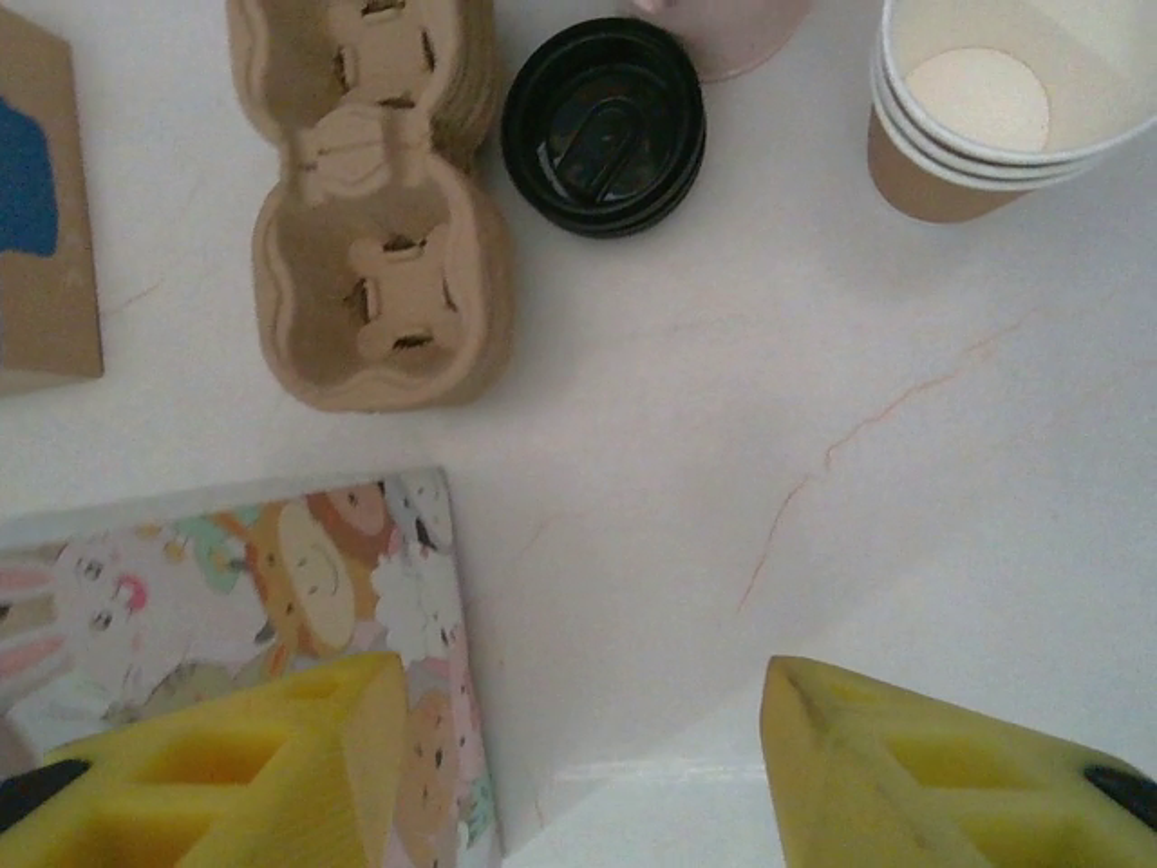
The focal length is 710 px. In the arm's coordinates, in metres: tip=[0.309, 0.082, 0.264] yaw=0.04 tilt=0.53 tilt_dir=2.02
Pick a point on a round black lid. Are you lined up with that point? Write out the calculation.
Round black lid: at (604, 125)
Spot straight below the gripper: (701, 512)
Gap right in the picture ~ -0.042 m
Gap up in the picture ~ 0.177 m
Picture right, in the arm's axes = (cos(yaw), sin(yaw)) = (cos(0.04), sin(0.04)) = (0.999, 0.040)
Picture up, in the arm's axes = (-sin(yaw), cos(yaw)) = (-0.040, 0.999)
Move = gap right * picture right + gap up * picture up = -0.042 * (0.999, 0.040) + 0.177 * (-0.040, 0.999) = (-0.049, 0.175) m
Target = tip + move = (0.309, 0.082) + (-0.049, 0.175) = (0.260, 0.257) m
Length of the move = sqrt((-0.049)**2 + 0.175**2) = 0.182 m
Lined up (within 0.02 m)? 0.182 >= 0.02, so no
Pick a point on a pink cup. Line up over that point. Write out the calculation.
Pink cup: at (729, 37)
Spot straight below the gripper: (701, 512)
Gap right in the picture ~ 0.014 m
Gap up in the picture ~ 0.206 m
Picture right, in the arm's axes = (cos(yaw), sin(yaw)) = (cos(0.04), sin(0.04)) = (0.999, 0.040)
Picture up, in the arm's axes = (-sin(yaw), cos(yaw)) = (-0.040, 0.999)
Move = gap right * picture right + gap up * picture up = 0.014 * (0.999, 0.040) + 0.206 * (-0.040, 0.999) = (0.006, 0.206) m
Target = tip + move = (0.309, 0.082) + (0.006, 0.206) = (0.315, 0.288) m
Length of the move = sqrt(0.006**2 + 0.206**2) = 0.206 m
Lined up before moving (within 0.02 m)? 0.206 >= 0.02, so no
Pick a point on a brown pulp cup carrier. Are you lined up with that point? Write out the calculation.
Brown pulp cup carrier: at (380, 243)
Spot straight below the gripper: (701, 512)
Gap right in the picture ~ -0.146 m
Gap up in the picture ~ 0.126 m
Picture right, in the arm's axes = (cos(yaw), sin(yaw)) = (cos(0.04), sin(0.04)) = (0.999, 0.040)
Picture up, in the arm's axes = (-sin(yaw), cos(yaw)) = (-0.040, 0.999)
Move = gap right * picture right + gap up * picture up = -0.146 * (0.999, 0.040) + 0.126 * (-0.040, 0.999) = (-0.151, 0.120) m
Target = tip + move = (0.309, 0.082) + (-0.151, 0.120) = (0.158, 0.202) m
Length of the move = sqrt((-0.151)**2 + 0.120**2) = 0.193 m
Lined up (within 0.02 m)? 0.193 >= 0.02, so no
